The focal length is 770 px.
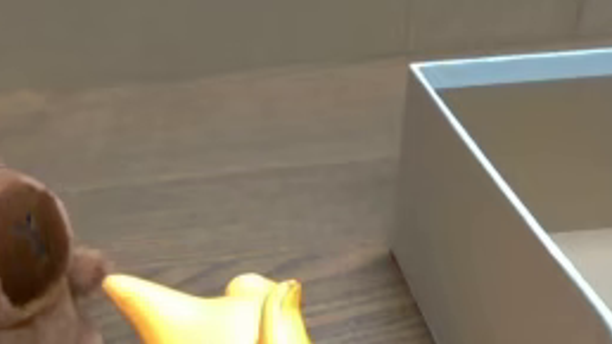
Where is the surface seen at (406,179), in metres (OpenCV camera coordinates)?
(0.046, 0.004, 0.377)

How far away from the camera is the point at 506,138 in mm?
387

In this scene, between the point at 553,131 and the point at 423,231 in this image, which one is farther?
the point at 553,131

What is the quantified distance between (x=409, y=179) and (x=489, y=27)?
1.045 feet

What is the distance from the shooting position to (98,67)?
587mm

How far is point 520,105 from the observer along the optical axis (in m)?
0.378

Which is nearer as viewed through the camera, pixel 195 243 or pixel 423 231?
pixel 423 231

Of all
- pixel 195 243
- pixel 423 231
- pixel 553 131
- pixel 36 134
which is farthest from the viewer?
pixel 36 134

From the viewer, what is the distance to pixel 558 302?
0.235 metres

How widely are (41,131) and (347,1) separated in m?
0.253

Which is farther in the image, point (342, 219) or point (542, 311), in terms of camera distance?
point (342, 219)

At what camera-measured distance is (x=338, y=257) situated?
407mm

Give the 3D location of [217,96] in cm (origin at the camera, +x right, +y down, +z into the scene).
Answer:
(-6.8, -5.6, 57.7)

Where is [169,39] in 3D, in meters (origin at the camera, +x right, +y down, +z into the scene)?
(-0.106, -0.102, 0.590)

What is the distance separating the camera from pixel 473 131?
1.252ft

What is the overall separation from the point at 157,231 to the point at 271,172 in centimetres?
9.1

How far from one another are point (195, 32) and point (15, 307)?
372 mm

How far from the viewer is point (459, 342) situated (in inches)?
12.69

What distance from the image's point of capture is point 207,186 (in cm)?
46.7

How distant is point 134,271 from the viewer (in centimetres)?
39.2

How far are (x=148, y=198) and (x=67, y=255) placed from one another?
17.8 cm

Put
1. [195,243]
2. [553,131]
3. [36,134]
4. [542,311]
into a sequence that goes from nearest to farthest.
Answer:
[542,311], [553,131], [195,243], [36,134]

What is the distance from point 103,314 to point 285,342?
0.472 ft
